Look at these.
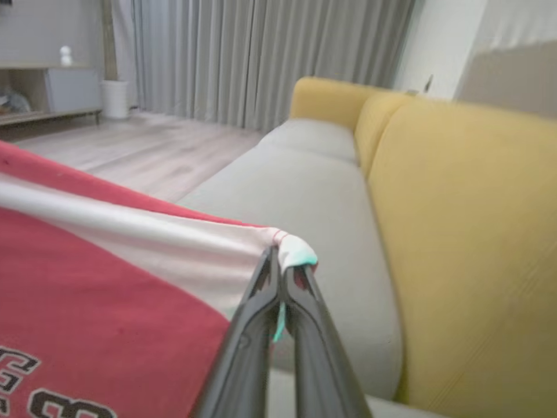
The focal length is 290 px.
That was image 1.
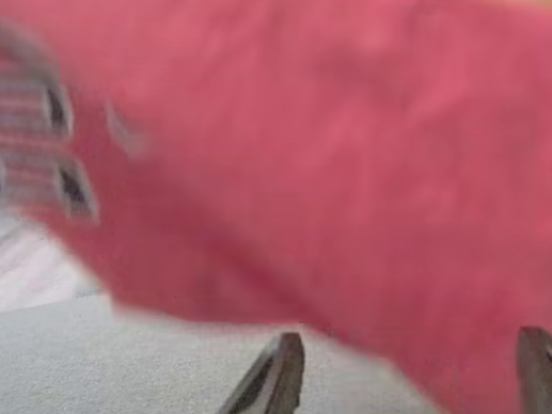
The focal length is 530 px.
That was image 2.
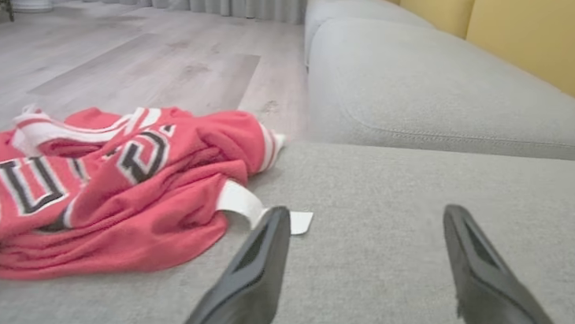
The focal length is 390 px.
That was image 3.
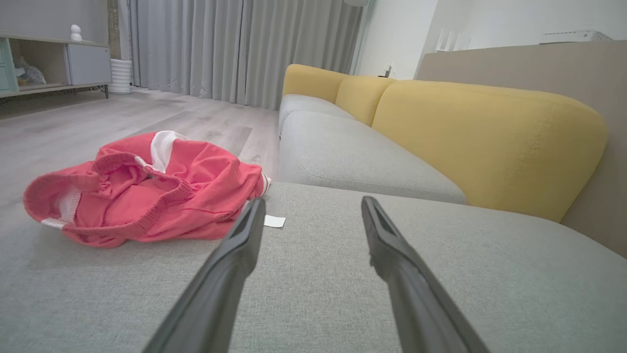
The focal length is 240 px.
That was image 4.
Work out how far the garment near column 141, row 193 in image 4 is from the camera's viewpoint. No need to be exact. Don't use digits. twenty-six centimetres
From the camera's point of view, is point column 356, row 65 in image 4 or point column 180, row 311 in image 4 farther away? point column 356, row 65 in image 4
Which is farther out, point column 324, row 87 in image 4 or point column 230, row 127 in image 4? point column 324, row 87 in image 4
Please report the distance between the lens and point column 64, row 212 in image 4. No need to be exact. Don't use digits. twenty-four centimetres
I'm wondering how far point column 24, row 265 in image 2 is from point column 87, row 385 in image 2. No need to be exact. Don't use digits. one hundred ninety-seven centimetres
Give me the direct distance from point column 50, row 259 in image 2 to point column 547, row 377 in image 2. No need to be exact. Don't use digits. two hundred twenty-three centimetres
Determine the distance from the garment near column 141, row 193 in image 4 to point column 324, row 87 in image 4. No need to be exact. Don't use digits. two hundred seventy-seven centimetres
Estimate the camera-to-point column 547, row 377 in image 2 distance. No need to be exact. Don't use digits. eight centimetres
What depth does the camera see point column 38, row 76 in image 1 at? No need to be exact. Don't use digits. two hundred eighteen centimetres
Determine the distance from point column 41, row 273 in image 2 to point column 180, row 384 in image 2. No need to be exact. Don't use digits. one hundred eighty-three centimetres
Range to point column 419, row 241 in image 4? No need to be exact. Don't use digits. thirty-four centimetres
